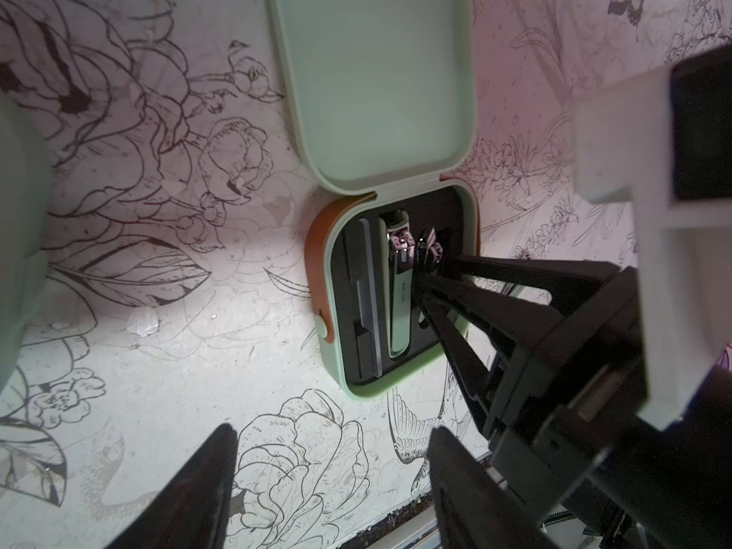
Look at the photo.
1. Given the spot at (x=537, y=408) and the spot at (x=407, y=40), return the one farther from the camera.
The spot at (x=407, y=40)
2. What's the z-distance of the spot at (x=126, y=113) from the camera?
~9.7 cm
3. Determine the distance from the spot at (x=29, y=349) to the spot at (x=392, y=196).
~15.9 cm
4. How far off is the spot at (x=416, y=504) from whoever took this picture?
~27.7 cm
